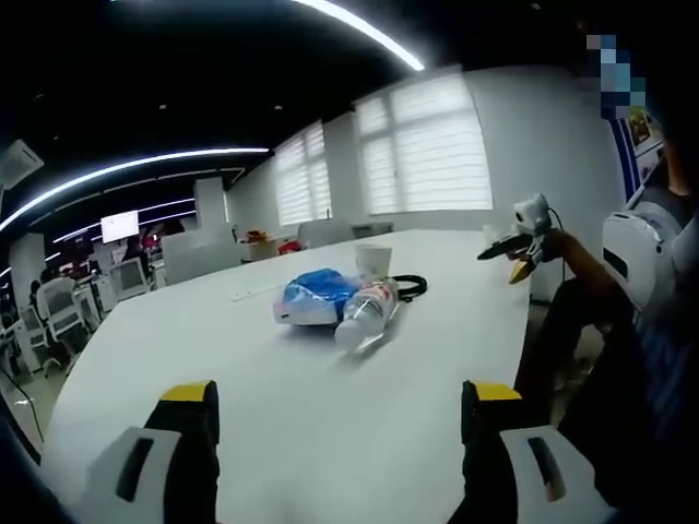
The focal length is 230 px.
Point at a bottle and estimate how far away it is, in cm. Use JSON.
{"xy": [369, 310], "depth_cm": 28.5}
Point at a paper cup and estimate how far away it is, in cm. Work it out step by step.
Location: (372, 257)
Edge pixels: (356, 263), (389, 263)
Apparent size = 389 − 356 = 33 px
Actual size ≈ 6.0 cm
Depth = focal length × actual size ÷ apparent size = 230 × 6.0 ÷ 33 = 41.8 cm
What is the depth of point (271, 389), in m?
0.22
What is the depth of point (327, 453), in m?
0.14
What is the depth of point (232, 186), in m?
5.62
